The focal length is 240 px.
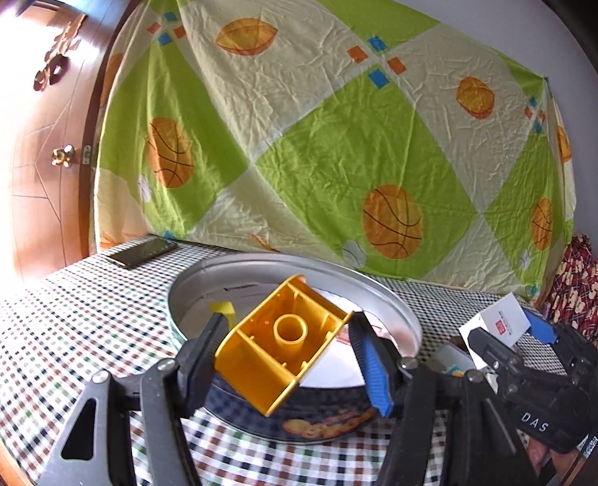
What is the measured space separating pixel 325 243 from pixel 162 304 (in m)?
0.361

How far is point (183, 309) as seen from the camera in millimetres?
252

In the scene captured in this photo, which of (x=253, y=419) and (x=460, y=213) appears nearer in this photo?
(x=253, y=419)

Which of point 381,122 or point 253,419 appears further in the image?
point 381,122

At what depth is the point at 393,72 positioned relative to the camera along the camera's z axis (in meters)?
0.398

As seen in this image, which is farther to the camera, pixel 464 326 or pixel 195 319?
pixel 195 319

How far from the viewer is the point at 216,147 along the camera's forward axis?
0.467 metres

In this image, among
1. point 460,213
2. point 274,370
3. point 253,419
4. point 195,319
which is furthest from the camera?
point 460,213

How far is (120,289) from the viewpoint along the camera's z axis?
0.277m

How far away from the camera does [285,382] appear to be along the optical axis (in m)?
0.080

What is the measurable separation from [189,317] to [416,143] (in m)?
0.522

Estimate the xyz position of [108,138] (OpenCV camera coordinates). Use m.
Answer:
(-0.469, -0.272, 0.416)

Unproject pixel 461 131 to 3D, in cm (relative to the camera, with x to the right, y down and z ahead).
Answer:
(38.1, -26.5, 42.2)

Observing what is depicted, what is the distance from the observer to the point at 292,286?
10.2 centimetres

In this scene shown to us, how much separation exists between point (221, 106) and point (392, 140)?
0.367m

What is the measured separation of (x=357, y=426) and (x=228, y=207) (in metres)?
0.469

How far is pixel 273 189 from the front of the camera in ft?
1.623

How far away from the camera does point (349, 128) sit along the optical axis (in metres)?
0.437

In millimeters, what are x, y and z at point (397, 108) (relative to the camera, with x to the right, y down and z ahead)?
(210, -287, 420)

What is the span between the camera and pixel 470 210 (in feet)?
1.546

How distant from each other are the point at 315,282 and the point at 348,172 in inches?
9.23

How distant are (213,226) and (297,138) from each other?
0.263 meters

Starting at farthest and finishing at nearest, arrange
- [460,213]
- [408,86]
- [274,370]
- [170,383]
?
1. [460,213]
2. [408,86]
3. [274,370]
4. [170,383]
